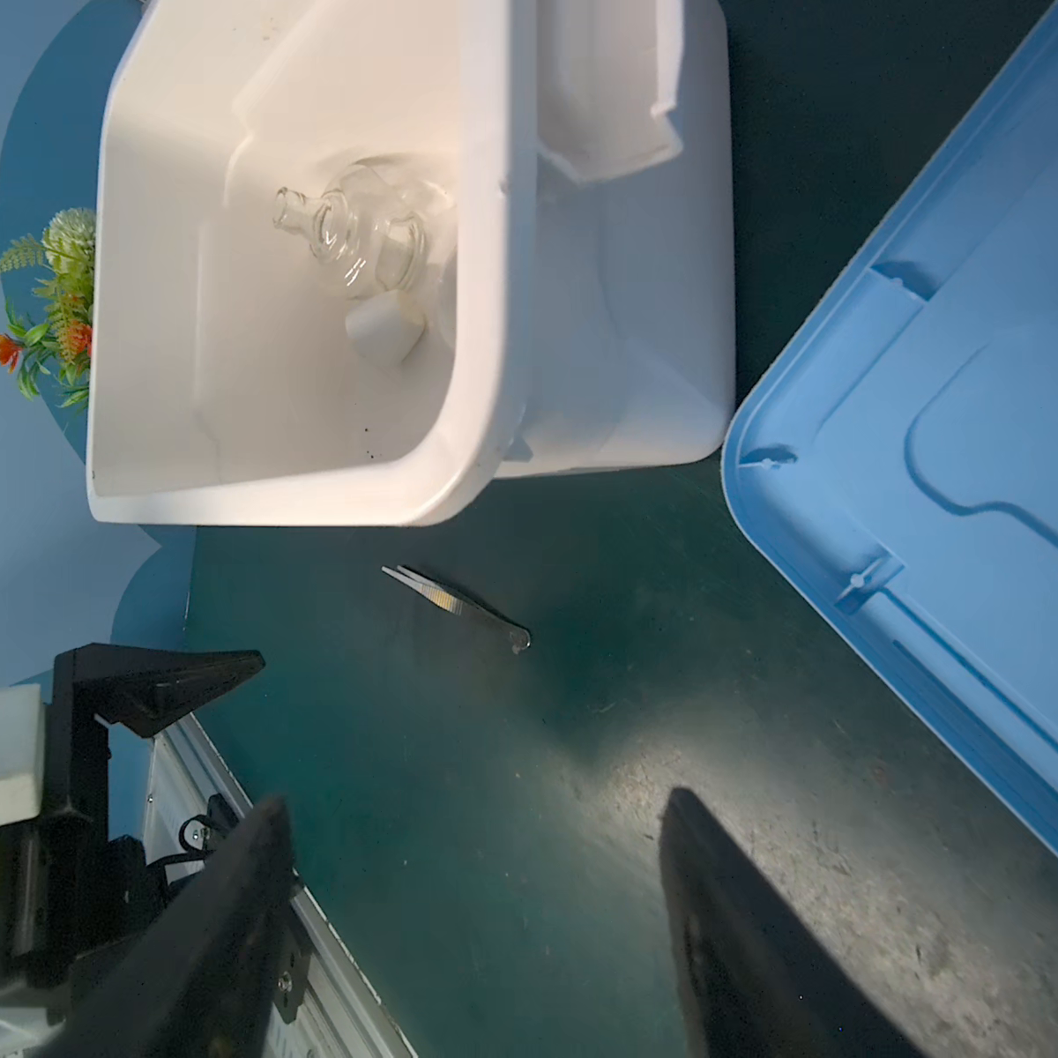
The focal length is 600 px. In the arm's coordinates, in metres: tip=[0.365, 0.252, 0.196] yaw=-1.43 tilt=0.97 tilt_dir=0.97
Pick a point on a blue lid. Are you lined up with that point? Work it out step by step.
Blue lid: pixel (1013, 450)
Going straight down, the gripper lands at: (817, 674)
Gap right in the picture ≈ 0.060 m
Gap up in the picture ≈ 0.070 m
Picture right, in the arm's axes = (cos(yaw), sin(yaw)) = (cos(-1.43), sin(-1.43)) = (0.140, -0.990)
Picture up, in the arm's axes = (-sin(yaw), cos(yaw)) = (0.990, 0.140)
Move = gap right × picture right + gap up × picture up = 0.060 × (0.140, -0.990) + 0.070 × (0.990, 0.140) = (0.078, -0.050) m
New position = tip + move = (0.365, 0.252) + (0.078, -0.050) = (0.443, 0.202) m
Length of the move = √(0.078² + (-0.050)²) = 0.093 m
Lined up (within 0.02 m)? 0.093 ≥ 0.02, so no
